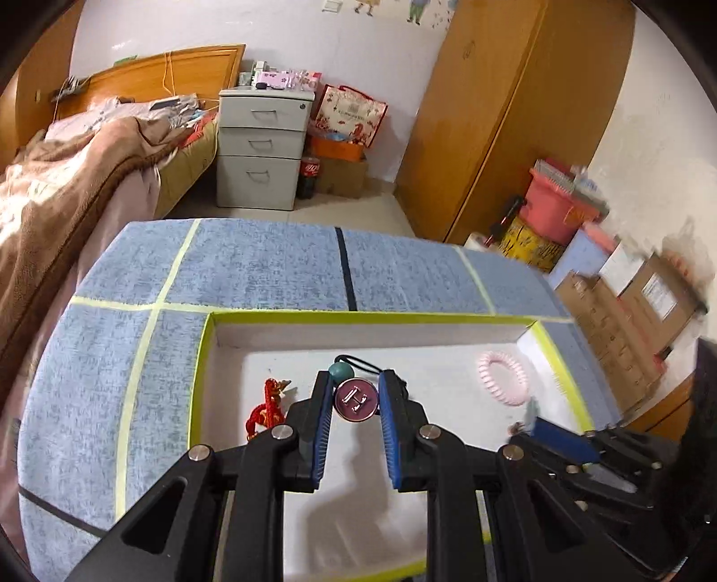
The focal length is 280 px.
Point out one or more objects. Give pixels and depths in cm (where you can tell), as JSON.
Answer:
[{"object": "red knotted ornament", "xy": [267, 408], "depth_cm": 12.7}, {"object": "pink spiral hair tie", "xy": [503, 378]}]

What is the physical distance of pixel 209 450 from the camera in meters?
0.066

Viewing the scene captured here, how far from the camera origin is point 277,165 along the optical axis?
1066mm

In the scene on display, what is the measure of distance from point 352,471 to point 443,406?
0.079 meters

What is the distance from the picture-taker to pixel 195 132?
803mm

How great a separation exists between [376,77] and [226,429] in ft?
5.529

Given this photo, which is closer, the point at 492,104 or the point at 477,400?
the point at 477,400

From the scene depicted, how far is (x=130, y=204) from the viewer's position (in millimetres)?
417

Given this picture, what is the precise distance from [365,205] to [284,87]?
31.68 inches

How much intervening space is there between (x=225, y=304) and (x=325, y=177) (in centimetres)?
136.1

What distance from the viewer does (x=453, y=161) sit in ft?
3.177

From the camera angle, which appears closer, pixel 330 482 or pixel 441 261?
pixel 330 482

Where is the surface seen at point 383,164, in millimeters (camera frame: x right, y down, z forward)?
(182, -898, 1556)

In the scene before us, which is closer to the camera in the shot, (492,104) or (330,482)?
(330,482)

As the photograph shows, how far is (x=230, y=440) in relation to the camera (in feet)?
0.423

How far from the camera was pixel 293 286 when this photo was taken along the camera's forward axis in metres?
0.222

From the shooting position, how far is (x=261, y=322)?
6.33 inches

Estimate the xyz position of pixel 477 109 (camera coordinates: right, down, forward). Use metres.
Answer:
(0.471, -0.763, 0.772)
